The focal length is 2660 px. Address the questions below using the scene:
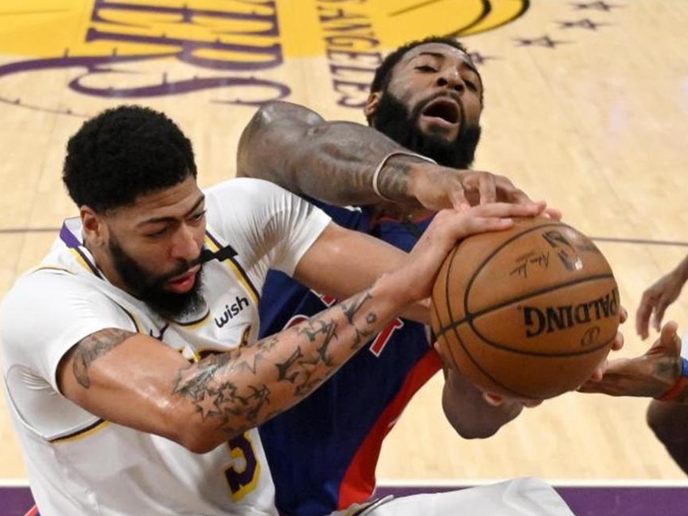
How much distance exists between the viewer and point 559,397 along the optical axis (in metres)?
11.8

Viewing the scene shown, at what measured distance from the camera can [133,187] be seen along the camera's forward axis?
19.9 feet

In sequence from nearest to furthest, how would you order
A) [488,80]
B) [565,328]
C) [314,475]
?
[565,328], [314,475], [488,80]

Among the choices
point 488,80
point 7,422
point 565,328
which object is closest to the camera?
point 565,328

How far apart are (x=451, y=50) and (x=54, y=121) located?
359 inches

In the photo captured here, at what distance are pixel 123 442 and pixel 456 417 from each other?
1437 mm

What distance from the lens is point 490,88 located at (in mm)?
18582

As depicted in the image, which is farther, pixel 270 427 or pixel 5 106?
pixel 5 106

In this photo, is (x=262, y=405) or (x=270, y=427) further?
(x=270, y=427)

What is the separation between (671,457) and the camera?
33.2 feet

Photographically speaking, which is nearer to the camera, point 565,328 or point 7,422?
point 565,328

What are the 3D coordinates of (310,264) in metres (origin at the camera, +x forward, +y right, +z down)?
(6.95, -0.09, 0.02)

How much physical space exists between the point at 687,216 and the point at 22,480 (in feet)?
19.3

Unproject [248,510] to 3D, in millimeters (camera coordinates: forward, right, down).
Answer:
(6789, -244, 644)

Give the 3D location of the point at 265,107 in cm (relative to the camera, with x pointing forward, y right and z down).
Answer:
(808, -24, -46)

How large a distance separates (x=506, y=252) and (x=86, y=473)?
52.1 inches

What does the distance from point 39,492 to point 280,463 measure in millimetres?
829

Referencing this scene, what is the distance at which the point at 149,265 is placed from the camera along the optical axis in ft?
20.2

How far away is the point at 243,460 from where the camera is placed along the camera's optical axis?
6.81 m

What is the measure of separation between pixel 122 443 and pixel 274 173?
1.41 m

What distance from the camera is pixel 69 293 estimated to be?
6059 millimetres

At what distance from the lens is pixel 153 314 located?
638 cm

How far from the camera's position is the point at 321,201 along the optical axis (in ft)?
24.1
